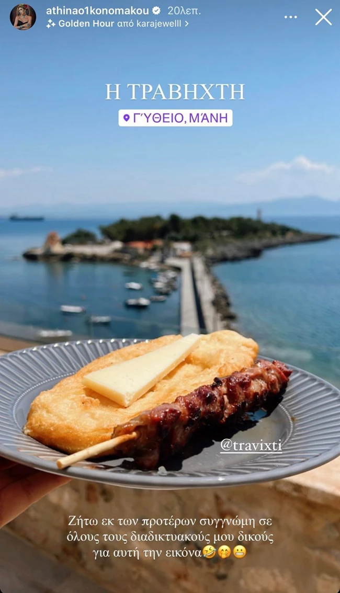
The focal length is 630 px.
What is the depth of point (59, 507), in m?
0.73
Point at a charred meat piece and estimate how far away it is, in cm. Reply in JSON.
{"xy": [201, 411], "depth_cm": 44.5}
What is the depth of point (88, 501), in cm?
68.4
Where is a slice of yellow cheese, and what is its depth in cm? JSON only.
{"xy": [139, 372], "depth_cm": 48.7}
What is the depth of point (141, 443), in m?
0.41
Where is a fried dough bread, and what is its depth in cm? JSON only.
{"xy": [100, 415], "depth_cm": 45.2}
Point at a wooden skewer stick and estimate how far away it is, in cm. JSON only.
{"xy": [93, 451], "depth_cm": 38.0}
